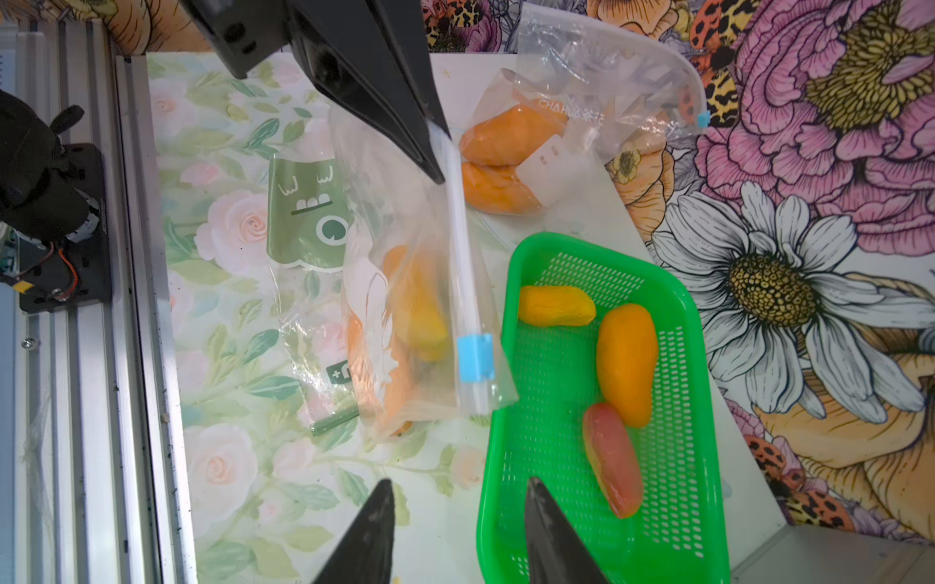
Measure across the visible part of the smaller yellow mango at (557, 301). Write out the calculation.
Actual size ~ 4.9 cm
Edge pixels: (557, 286), (557, 325)
Size in pixels = 325 - 286 = 39 px
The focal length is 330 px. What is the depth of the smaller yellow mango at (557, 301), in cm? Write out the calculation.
Depth = focal length * actual size / size in pixels = 330 * 4.9 / 39 = 41.5 cm
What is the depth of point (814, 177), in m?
0.37
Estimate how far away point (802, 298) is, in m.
0.40
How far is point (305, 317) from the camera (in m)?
0.40
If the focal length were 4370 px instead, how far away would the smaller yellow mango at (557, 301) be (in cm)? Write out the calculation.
Depth = focal length * actual size / size in pixels = 4370 * 4.9 / 39 = 549.1 cm
